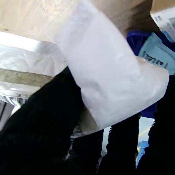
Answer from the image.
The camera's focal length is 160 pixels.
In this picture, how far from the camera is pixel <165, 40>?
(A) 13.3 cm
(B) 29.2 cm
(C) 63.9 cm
(B) 29.2 cm

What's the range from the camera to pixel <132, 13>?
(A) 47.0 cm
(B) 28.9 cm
(B) 28.9 cm

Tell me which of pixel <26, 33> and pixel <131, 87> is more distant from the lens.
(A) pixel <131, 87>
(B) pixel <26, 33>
(B) pixel <26, 33>

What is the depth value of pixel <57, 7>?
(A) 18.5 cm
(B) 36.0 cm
(B) 36.0 cm

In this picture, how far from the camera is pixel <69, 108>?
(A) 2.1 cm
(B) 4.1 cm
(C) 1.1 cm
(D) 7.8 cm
(D) 7.8 cm

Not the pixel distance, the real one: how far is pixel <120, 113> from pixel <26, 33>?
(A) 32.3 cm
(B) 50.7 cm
(B) 50.7 cm

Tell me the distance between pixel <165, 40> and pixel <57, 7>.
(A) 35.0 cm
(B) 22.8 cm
(B) 22.8 cm

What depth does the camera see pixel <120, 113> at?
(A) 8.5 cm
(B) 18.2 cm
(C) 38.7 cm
(A) 8.5 cm

